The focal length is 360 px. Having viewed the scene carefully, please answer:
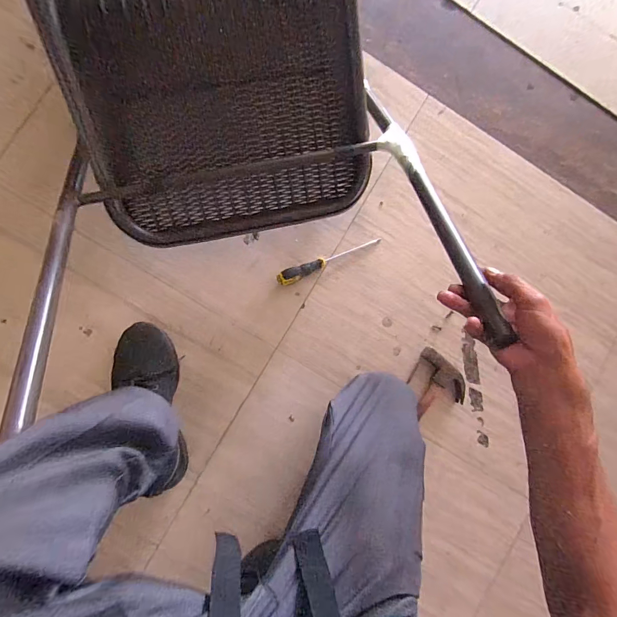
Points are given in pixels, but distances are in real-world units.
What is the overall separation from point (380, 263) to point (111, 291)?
0.491 metres

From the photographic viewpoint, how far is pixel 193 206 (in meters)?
0.591

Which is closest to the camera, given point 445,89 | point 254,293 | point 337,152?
point 337,152

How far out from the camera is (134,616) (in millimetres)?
283

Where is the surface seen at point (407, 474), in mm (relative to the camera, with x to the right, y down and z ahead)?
(137, 230, 493)

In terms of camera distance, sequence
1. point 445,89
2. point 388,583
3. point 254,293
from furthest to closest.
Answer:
point 445,89
point 254,293
point 388,583

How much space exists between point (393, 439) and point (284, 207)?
0.410m

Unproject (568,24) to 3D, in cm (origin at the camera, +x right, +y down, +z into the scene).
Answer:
(55.3, -60.4, 75.9)

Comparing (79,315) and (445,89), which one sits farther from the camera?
(445,89)

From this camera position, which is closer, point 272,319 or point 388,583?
point 388,583

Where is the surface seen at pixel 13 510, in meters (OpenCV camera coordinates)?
(-0.197, 0.135, 0.239)

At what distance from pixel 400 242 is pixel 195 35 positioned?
0.464 metres

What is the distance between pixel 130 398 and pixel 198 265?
0.913 ft

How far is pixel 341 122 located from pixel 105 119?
0.347 m

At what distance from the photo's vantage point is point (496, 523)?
67.2 centimetres

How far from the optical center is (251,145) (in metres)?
0.573

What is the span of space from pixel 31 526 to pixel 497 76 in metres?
0.979

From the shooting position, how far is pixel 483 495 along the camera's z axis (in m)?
0.679

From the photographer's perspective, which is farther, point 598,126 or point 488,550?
point 598,126

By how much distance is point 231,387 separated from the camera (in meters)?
0.646

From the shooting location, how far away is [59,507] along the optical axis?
0.271m

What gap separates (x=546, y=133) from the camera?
75.5cm

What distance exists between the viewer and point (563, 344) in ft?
1.098
